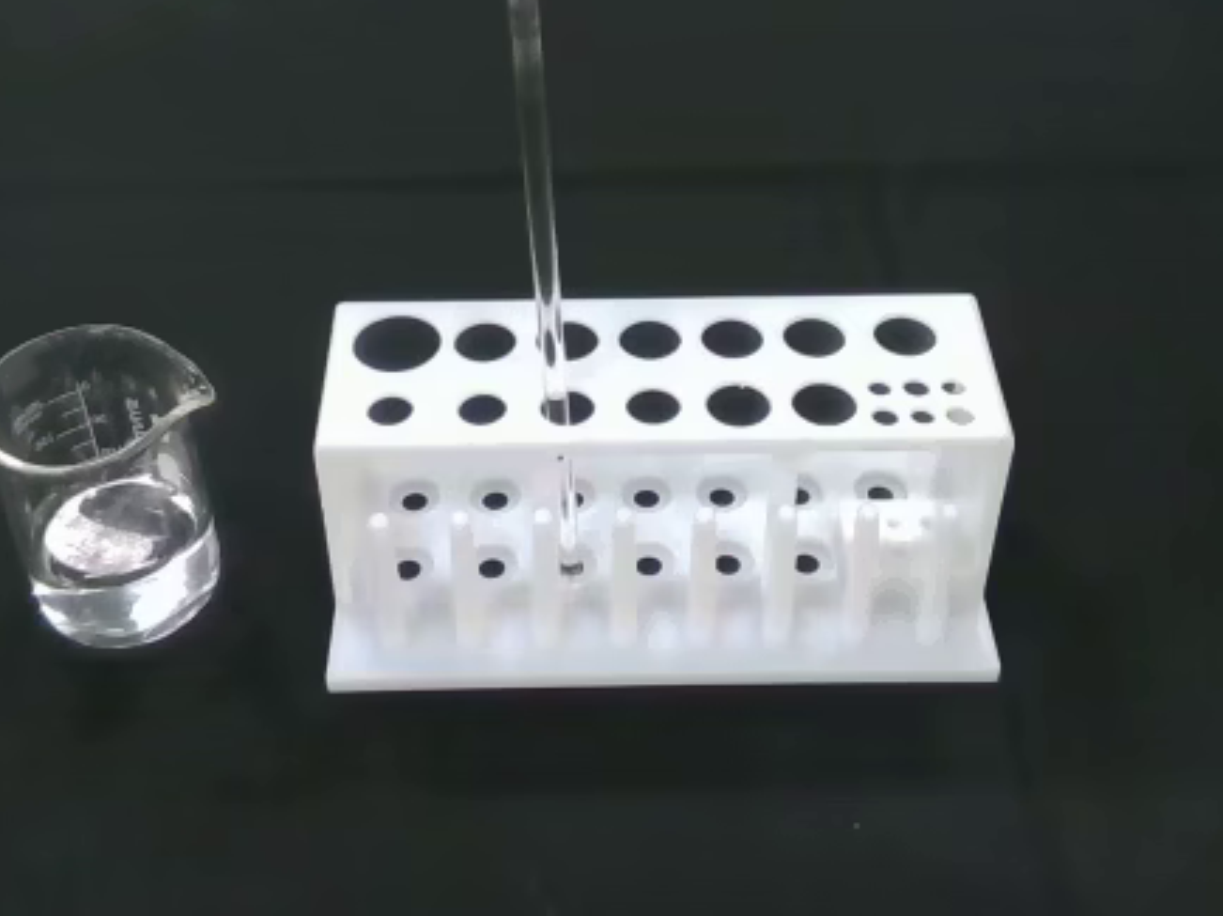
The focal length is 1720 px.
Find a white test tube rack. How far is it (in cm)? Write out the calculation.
Position in the image: (790, 469)
Edges: (323, 496), (1004, 486)
Size in the image = √((1004 - 323)² + (496 - 486)²) = 681 px
Physical size ≈ 22.6 cm
Depth = focal length · physical size / size in the image = 1720 · 22.6 / 681 = 57.1 cm
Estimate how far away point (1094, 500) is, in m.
0.654
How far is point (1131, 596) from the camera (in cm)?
62.0
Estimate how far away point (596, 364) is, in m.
0.584
